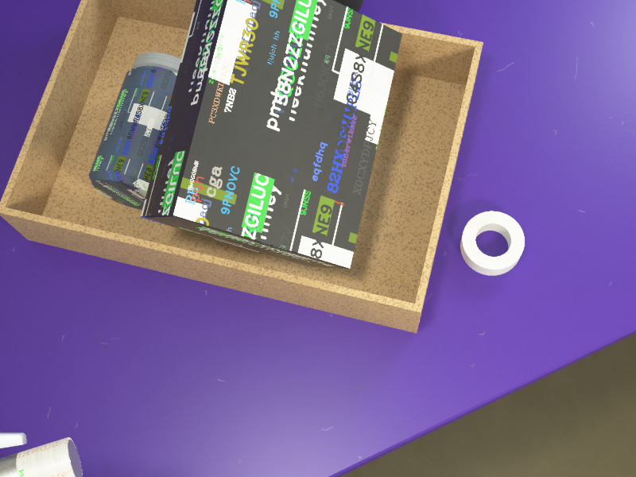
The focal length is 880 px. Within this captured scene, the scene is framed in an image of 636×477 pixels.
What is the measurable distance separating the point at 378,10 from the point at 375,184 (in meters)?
0.195

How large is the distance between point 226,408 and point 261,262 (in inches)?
5.38

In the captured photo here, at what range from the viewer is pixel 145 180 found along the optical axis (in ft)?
2.552

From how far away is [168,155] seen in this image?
681mm

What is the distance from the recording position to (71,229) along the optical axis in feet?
2.516

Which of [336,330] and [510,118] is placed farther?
[510,118]

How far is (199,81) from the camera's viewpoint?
0.669 m

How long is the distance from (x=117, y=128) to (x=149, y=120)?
31 millimetres

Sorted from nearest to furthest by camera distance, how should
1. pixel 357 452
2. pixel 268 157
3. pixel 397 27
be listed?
pixel 268 157
pixel 357 452
pixel 397 27

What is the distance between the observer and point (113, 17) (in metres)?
0.909

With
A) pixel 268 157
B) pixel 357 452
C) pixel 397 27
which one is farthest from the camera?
pixel 397 27

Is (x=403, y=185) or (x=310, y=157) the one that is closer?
(x=310, y=157)

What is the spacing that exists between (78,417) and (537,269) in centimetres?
43.5

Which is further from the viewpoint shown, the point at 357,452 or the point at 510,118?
the point at 510,118

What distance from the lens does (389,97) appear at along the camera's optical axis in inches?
34.26

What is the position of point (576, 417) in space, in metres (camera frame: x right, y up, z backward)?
(0.466, -0.323, -1.593)

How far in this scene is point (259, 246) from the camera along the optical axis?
0.705m

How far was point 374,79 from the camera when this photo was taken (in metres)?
0.737

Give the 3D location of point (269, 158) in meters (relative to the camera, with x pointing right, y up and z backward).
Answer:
(-0.037, 0.062, -0.684)

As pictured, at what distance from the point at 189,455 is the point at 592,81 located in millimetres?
521

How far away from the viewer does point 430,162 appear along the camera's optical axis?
845 mm

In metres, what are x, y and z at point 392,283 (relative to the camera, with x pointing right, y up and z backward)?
(0.068, -0.041, -0.808)

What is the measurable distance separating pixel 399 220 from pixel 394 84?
143 mm
